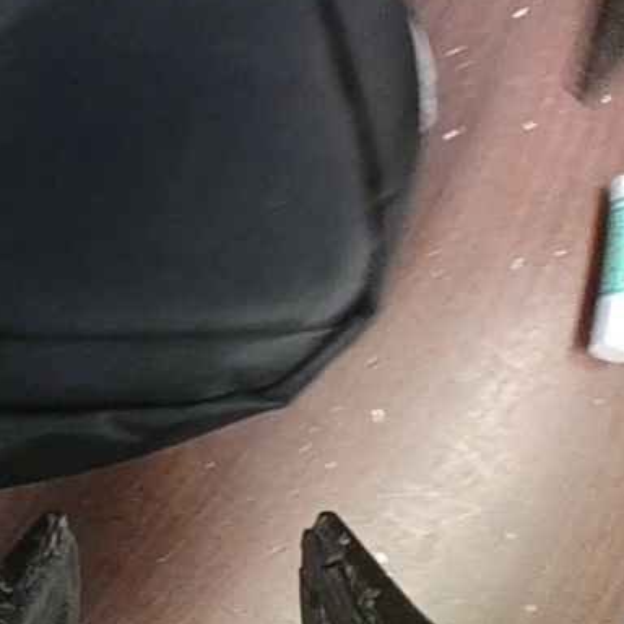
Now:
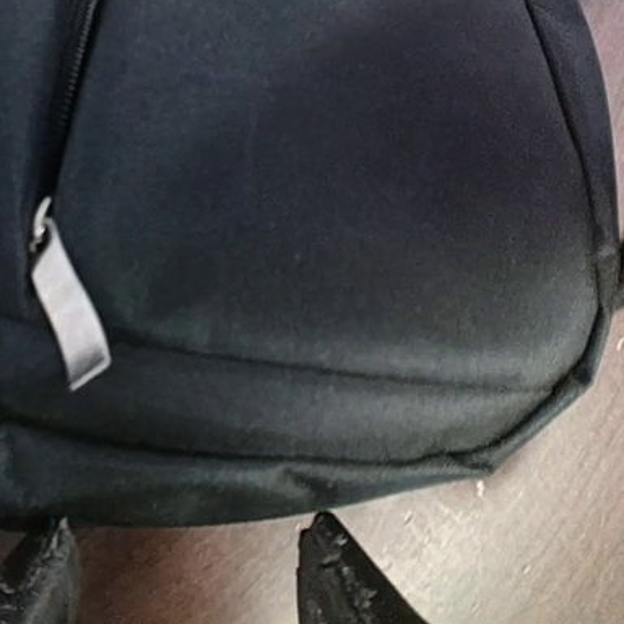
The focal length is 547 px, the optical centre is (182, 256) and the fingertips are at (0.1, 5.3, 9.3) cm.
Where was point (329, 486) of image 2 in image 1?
[150, 427]
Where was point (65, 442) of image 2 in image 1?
out of view
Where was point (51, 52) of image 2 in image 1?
out of view
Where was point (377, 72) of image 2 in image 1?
[164, 88]
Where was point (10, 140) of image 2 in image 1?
out of view
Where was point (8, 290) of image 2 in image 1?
out of view
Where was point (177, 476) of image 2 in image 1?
[39, 428]
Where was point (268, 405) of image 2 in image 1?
[87, 369]
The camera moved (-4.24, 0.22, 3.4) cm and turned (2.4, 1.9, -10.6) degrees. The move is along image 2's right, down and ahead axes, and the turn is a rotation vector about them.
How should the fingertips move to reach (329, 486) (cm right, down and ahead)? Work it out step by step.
Same point in image 1: (150, 427)
Lens distortion: large, but it mostly cancels out here
With the camera's turn undone = (150, 427) rotated by (-2.4, -1.9, 10.6) degrees = (98, 442)
Shift in x = 98 − 329 = -231 px
Pixels from centre = 98 − 182 = -84 px
Depth = (focal length × move right − pixels from centre × move ahead) / shift = (547 × (-4.24) − (-84) × 3.4) / (-231) = (-2319.28 − (-285.6)) / (-231) = -2033.68 / (-231) = 8.8 cm
Right of the camera ≈ 2.6 cm
Down from the camera ≈ 4.0 cm
From the fingertips = (right, down, depth) − fingertips = (2.6, 4.0, 8.8) − (0.1, 5.3, 9.3) = (2.5, -1.3, -0.5) cm
Would closing now pinch that exact spot? maybe
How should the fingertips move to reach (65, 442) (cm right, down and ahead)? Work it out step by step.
Same point in image 1: out of view, so can't triangulate
Depth by eye ≈ 8.5 cm
Right of the camera ≈ -1.9 cm
Down from the camera ≈ 3.1 cm
From the fingertips = (right, down, depth) − fingertips = (-1.9, 3.1, 8.5) − (0.1, 5.3, 9.3) = (-2.0, -2.2, -0.8) cm
Would closing now pinch that exact spot? no
